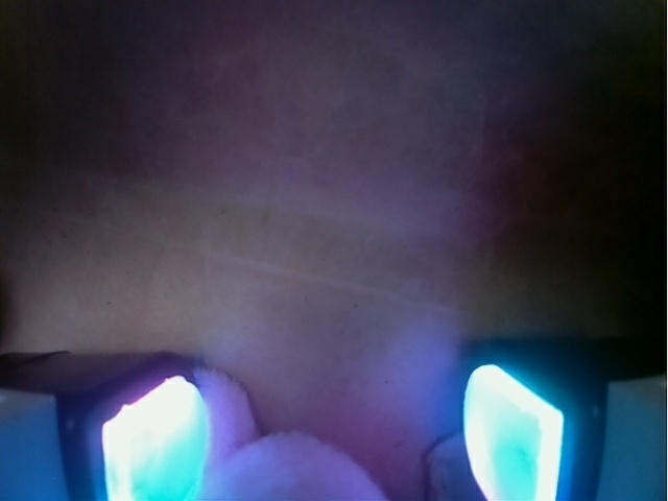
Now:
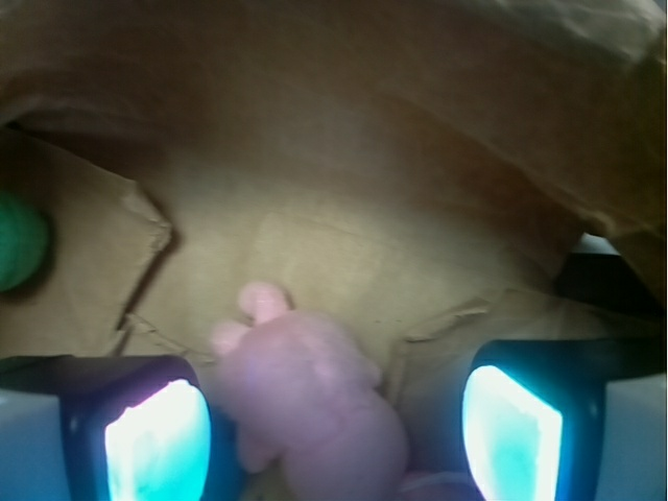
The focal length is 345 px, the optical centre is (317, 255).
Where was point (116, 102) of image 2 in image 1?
out of view
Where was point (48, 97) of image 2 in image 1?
out of view
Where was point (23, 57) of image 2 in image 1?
out of view
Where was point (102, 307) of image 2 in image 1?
out of view
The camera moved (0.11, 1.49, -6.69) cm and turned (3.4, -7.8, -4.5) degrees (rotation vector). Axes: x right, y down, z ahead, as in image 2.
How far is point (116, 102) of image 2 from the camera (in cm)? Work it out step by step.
Match in image 1: out of view, so can't triangulate
Depth ≈ 13.2 cm
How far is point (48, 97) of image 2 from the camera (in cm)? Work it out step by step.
Match in image 1: out of view, so can't triangulate
Depth ≈ 12.8 cm
